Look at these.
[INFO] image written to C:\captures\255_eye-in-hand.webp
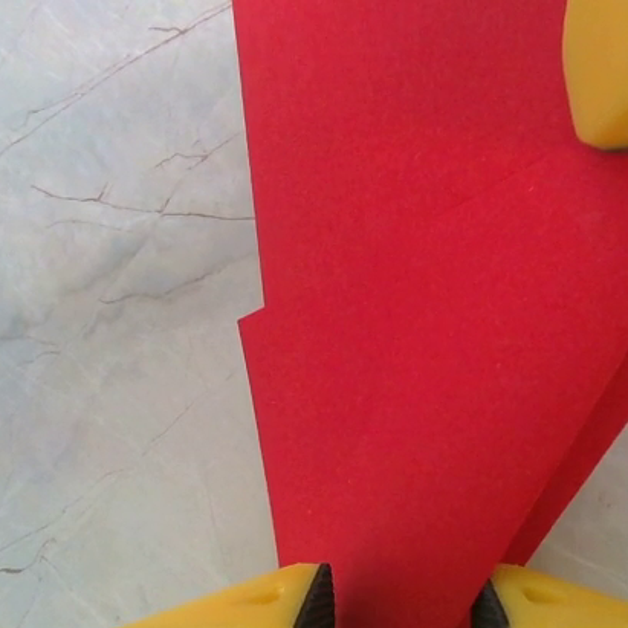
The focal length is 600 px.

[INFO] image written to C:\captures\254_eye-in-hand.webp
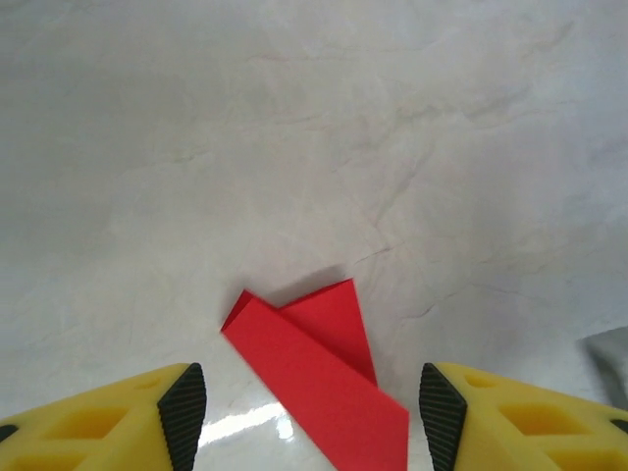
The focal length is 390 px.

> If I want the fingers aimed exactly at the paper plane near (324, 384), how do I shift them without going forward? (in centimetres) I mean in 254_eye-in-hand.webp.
Shift it 1 centimeter right and 8 centimeters down.
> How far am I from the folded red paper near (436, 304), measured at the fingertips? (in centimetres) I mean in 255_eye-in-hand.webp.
It measures 5 centimeters.
